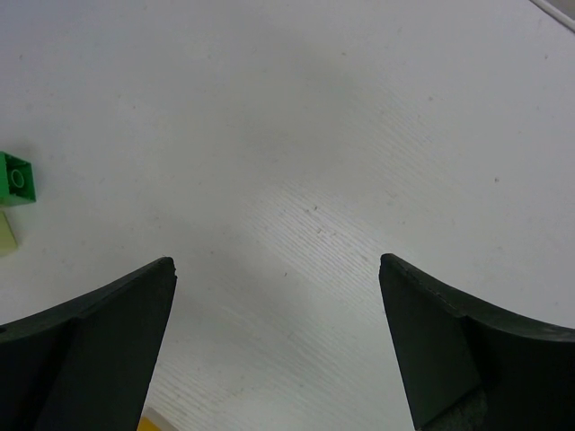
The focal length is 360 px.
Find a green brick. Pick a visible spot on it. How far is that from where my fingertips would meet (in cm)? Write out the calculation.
Where the fingertips would meet: at (276, 264), depth: about 14.9 cm
Green brick: at (16, 179), depth: about 25.8 cm
Forward = object depth - fingertip depth = 25.8 - 14.9 = 10.9 cm
Right of the fingertips: about -19.5 cm
Down from the fingertips: about -4.8 cm
Total distance = sqrt(forward^2 + right^2 + down^2) = sqrt(10.9^2 + (-19.5)^2 + (-4.8)^2) = 22.8 cm
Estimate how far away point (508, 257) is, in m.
0.304
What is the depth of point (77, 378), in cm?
8.1
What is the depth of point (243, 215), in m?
0.284
